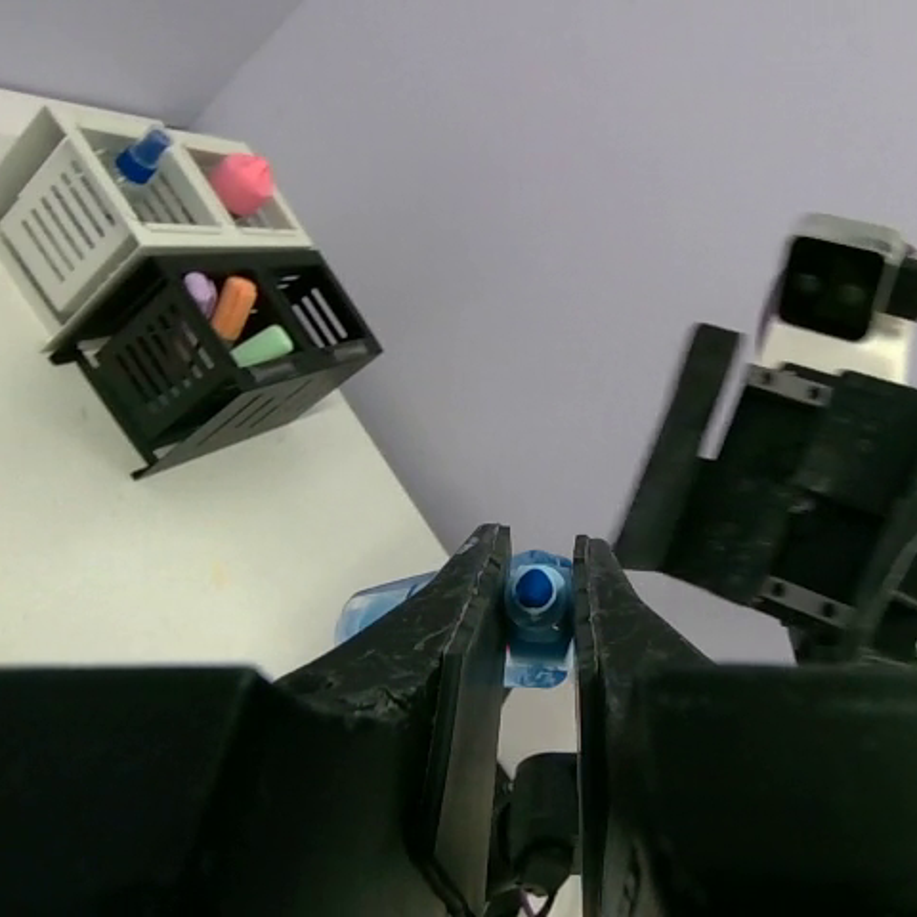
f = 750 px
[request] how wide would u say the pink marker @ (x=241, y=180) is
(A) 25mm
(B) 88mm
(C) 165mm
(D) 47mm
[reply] D
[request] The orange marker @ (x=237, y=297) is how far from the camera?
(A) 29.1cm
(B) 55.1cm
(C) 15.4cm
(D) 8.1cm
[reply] B
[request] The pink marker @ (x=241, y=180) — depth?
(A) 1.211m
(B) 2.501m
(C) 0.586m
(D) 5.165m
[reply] C
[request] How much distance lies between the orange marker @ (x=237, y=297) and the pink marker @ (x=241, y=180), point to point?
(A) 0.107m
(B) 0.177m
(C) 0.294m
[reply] A
